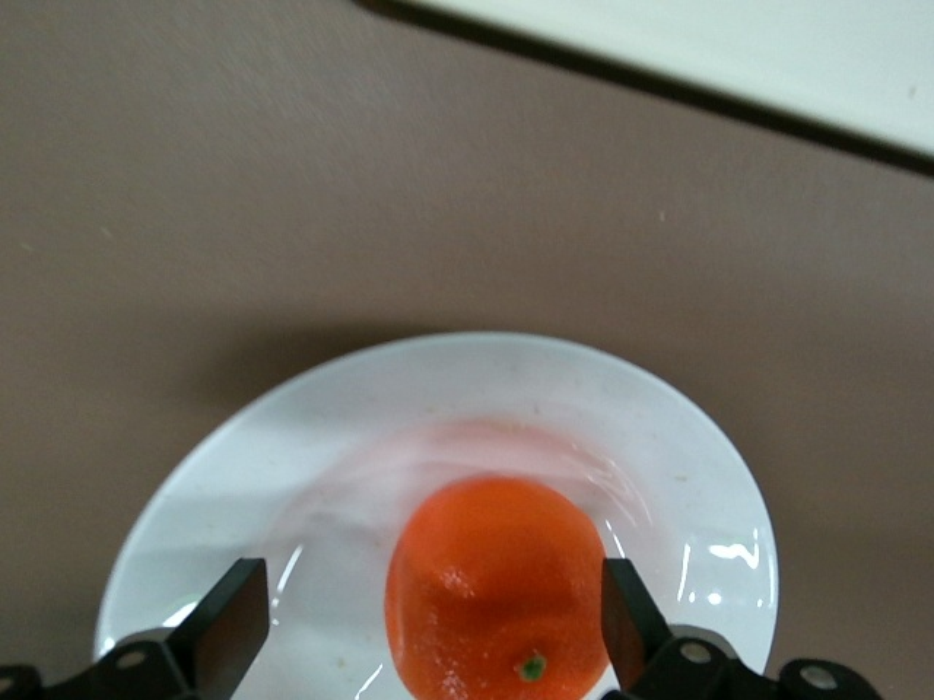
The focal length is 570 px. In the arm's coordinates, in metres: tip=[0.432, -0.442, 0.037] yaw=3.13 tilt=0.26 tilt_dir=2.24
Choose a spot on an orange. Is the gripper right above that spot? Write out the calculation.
Orange: pixel (493, 568)
Going straight down, the gripper lands at: (436, 570)
Offset right in the picture ≈ 0.015 m
Offset up in the picture ≈ 0.007 m
Picture right, in the arm's axes = (cos(yaw), sin(yaw)) = (cos(3.13), sin(3.13)) = (-1.000, 0.012)
Picture up, in the arm's axes = (-sin(yaw), cos(yaw)) = (-0.012, -1.000)
Move = offset right * picture right + offset up * picture up = 0.015 * (-1.000, 0.012) + 0.007 * (-0.012, -1.000) = (-0.015, -0.007) m
Goal = tip + move = (0.432, -0.442) + (-0.015, -0.007) = (0.417, -0.449) m
Length of the move = sqrt((-0.015)^2 + (-0.007)^2) = 0.017 m
Lined up (within 0.02 m)? 0.017 < 0.02, so yes
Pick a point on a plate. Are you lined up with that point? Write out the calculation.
Plate: pixel (310, 481)
Going straight down, the gripper lands at: (436, 570)
Offset right in the picture ≈ -0.037 m
Offset up in the picture ≈ 0.017 m
Picture right, in the arm's axes = (cos(yaw), sin(yaw)) = (cos(3.13), sin(3.13)) = (-1.000, 0.012)
Picture up, in the arm's axes = (-sin(yaw), cos(yaw)) = (-0.012, -1.000)
Move = offset right * picture right + offset up * picture up = -0.037 * (-1.000, 0.012) + 0.017 * (-0.012, -1.000) = (0.037, -0.017) m
Goal = tip + move = (0.432, -0.442) + (0.037, -0.017) = (0.469, -0.459) m
Length of the move = sqrt(0.037^2 + (-0.017)^2) = 0.041 m
Lined up (within 0.02 m)? 0.041 >= 0.02, so no
